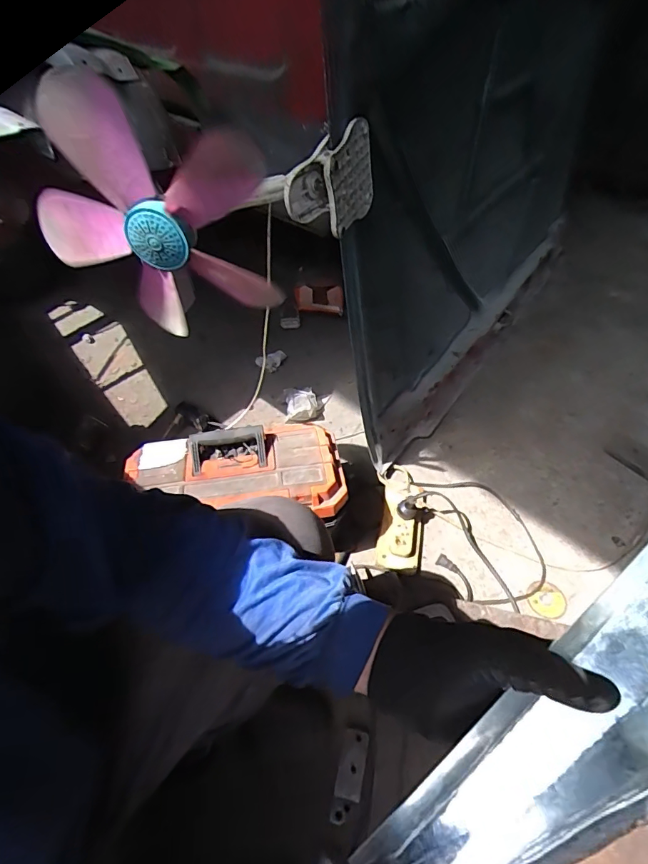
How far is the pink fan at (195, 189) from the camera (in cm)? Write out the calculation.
Endpoints: (36, 204), (371, 204)
Physical size ≈ 38.1 cm
Size in pixels = 371 − 36 = 335 px
Focal length ≈ 440 px
Distance from the camera = focal length × physical size ÷ size in pixels = 440 × 38.1 ÷ 335 = 50.0 cm
